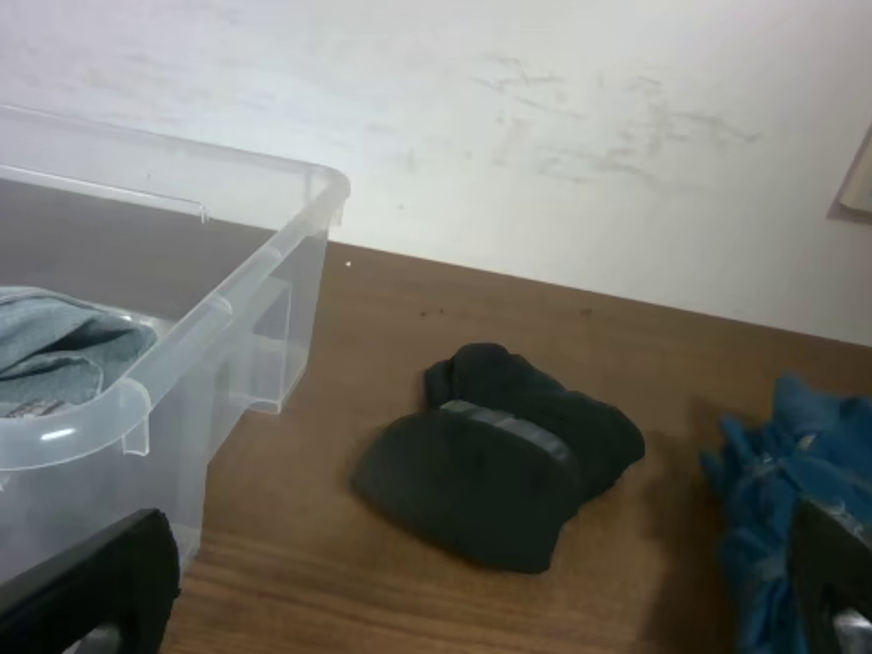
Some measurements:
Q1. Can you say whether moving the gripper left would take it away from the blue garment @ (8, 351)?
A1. No.

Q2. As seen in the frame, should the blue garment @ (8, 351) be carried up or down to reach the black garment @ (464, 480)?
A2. Down.

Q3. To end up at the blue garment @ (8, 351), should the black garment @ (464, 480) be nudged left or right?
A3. Left.

